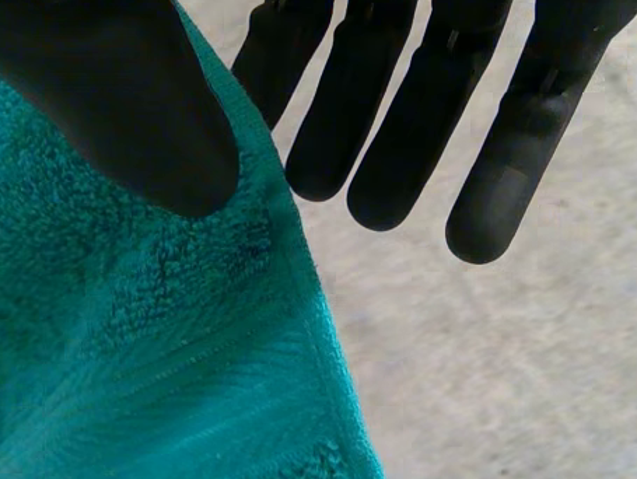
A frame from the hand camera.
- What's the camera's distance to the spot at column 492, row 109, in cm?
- I'd say 64.6 centimeters.
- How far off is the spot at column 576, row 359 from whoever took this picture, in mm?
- It's roughly 649 millimeters from the lens.
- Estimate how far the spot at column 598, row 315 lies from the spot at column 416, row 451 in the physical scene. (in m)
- 0.282 meters
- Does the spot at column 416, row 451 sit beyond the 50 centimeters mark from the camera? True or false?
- True.
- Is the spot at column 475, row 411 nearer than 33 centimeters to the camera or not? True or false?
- False.
